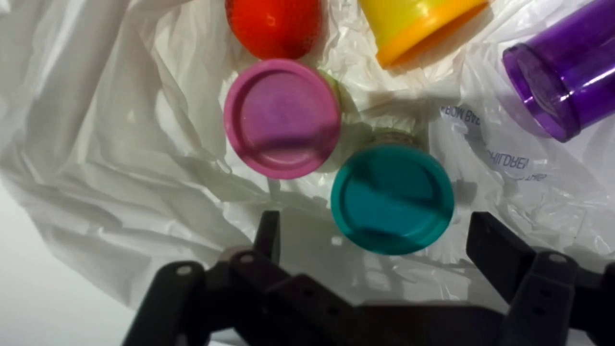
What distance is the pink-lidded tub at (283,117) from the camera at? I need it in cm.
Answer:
15.1 cm
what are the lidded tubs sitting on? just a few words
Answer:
a crinkled white plastic bag
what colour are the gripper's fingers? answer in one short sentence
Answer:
the gripper's fingers are black.
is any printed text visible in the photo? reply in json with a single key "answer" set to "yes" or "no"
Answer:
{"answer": "yes"}
